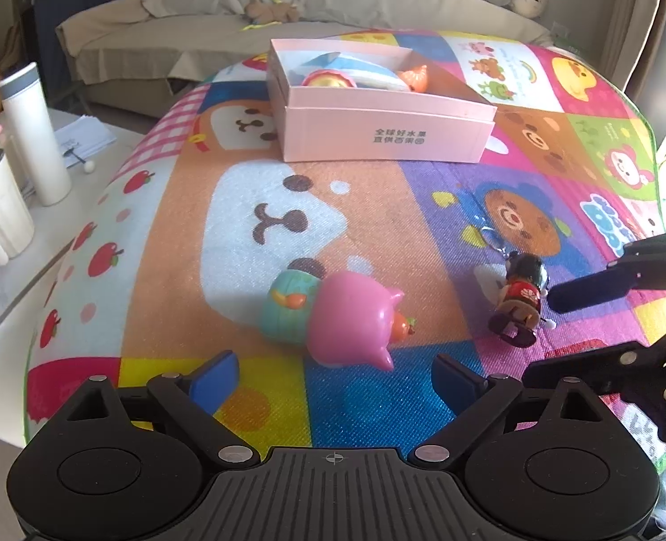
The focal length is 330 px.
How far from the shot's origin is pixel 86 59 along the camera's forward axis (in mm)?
1125

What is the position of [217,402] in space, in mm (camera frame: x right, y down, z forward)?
(-44, 50, 115)

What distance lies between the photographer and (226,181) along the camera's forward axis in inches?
9.71

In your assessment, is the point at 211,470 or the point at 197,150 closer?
the point at 211,470

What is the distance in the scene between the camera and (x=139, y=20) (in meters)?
1.334

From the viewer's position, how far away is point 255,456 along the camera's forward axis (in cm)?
6.0

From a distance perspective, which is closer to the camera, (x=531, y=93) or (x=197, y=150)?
(x=197, y=150)

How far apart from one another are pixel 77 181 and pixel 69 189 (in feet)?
0.084

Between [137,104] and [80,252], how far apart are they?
1.454 metres

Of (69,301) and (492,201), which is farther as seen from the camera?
(492,201)

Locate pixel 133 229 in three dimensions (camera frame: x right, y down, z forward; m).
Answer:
(-0.144, -0.030, 0.208)

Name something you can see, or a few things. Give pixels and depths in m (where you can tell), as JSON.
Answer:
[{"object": "colourful play mat", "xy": [376, 231], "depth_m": 0.229}, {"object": "pink box", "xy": [386, 129], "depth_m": 0.260}, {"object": "sofa", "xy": [198, 27], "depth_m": 1.088}, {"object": "white bottle", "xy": [34, 133]}, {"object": "pink pig toy", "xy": [341, 317], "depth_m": 0.144}]

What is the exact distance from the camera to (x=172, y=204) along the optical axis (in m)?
0.225

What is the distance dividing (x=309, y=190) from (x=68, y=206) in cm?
39.9

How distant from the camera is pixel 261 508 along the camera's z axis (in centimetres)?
4.5

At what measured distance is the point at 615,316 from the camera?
204 mm

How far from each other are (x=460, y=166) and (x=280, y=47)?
256 millimetres

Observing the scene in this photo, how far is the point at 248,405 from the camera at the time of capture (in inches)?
5.71
